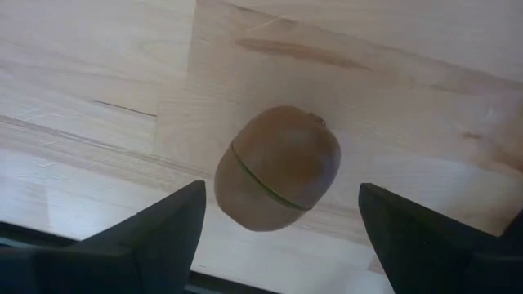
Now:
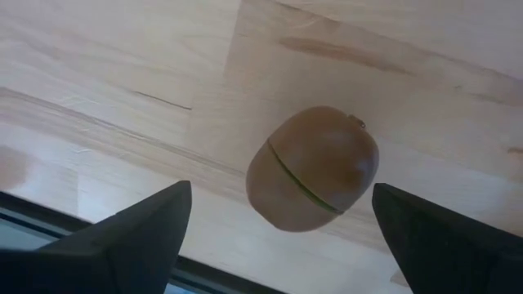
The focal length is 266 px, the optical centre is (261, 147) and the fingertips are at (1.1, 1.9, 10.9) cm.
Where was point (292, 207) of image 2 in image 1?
[258, 208]
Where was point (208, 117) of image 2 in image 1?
[175, 122]
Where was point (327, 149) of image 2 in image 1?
[288, 149]
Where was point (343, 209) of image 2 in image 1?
[310, 206]
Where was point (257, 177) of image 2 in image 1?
[224, 181]
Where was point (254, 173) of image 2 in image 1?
[221, 177]
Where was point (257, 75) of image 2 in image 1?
[219, 78]
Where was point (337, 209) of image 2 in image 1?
[304, 206]
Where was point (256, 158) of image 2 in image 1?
[221, 161]
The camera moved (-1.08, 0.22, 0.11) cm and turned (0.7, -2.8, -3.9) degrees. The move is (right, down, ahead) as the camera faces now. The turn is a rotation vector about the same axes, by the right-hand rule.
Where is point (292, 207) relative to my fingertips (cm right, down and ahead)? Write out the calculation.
In image 1: (258, 208)
Lens distortion: small
Corrected for the turn = (258, 208) rotated by (-0.7, 2.8, 3.9) degrees = (267, 212)
Shift in x = 267 - 292 = -25 px
Pixels from centre = 267 - 261 = 6 px
Depth = (focal length · move right - pixels from centre · move ahead) / shift = (266 · (-1.08) - 6 · 0.11) / (-25) = (-287.28 - 0.66) / (-25) = -287.94 / (-25) = 11.5 cm
Right of the camera = (x - centre x) · depth / focal length = (292 - 261) · 11.5 / 266 = 1.3 cm
Down from the camera = (y - centre y) · depth / focal length = (207 - 147) · 11.5 / 266 = 2.6 cm
Offset = (right, down, depth) - fingertips = (1.3, 2.6, 11.5) - (1.1, 1.9, 10.9) = (0.2, 0.7, 0.6) cm
If I closed now, would that point be between the fingertips? yes
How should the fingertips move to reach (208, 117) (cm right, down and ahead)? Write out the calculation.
In image 1: (175, 122)
Lens distortion: small
Corrected for the turn = (175, 122) rotated by (-0.7, 2.8, 3.9) degrees = (191, 120)
Shift in x = 191 - 208 = -17 px
Pixels from centre = 191 - 261 = -70 px
Depth = (focal length · move right - pixels from centre · move ahead) / shift = (266 · (-1.08) - (-70) · 0.11) / (-17) = (-287.28 - (-7.7)) / (-17) = -279.58 / (-17) = 16.4 cm
Right of the camera = (x - centre x) · depth / focal length = (208 - 261) · 16.4 / 266 = -3.3 cm
Down from the camera = (y - centre y) · depth / focal length = (117 - 147) · 16.4 / 266 = -1.8 cm
Offset = (right, down, depth) - fingertips = (-3.3, -1.8, 16.4) - (1.1, 1.9, 10.9) = (-4.4, -3.7, 5.5) cm
If I closed now, would that point be between the fingertips? no
